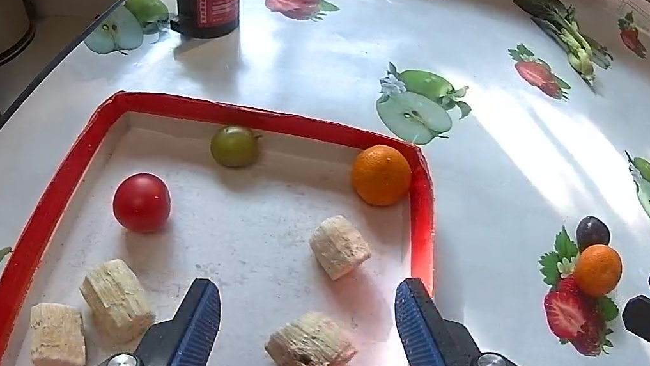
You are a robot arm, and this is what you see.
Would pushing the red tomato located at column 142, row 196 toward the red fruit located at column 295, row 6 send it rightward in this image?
yes
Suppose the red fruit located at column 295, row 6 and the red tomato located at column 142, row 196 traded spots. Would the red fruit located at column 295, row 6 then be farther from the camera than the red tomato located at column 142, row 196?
no
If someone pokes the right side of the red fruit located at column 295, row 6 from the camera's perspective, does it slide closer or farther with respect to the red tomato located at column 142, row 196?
closer
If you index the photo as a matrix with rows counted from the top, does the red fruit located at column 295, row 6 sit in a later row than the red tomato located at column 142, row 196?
no
